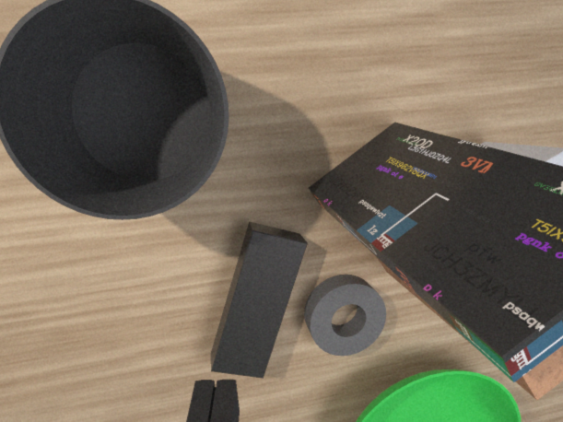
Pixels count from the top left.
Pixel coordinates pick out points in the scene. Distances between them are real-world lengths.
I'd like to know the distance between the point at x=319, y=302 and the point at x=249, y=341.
6.6 cm.
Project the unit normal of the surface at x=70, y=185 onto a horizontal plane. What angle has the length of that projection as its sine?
87 degrees.
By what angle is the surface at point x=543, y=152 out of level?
90 degrees.
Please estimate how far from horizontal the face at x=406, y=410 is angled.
0 degrees.
